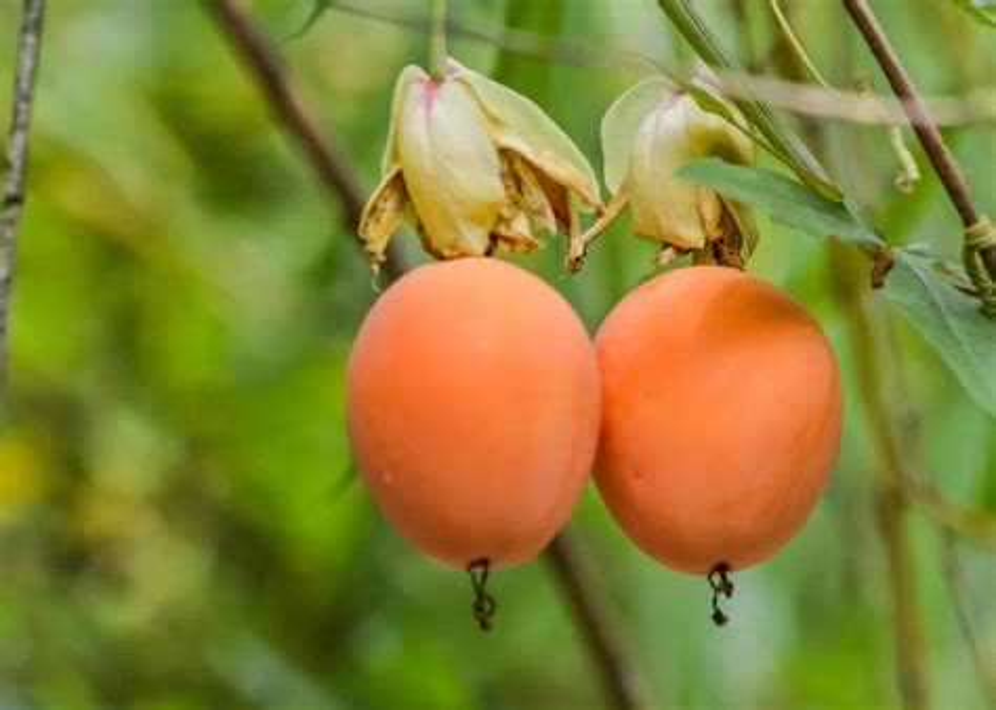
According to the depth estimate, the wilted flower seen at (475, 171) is 52 cm from the camera.
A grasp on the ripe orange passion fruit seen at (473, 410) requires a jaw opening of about 4 cm.
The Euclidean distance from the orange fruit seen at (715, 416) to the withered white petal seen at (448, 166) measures 6 cm.
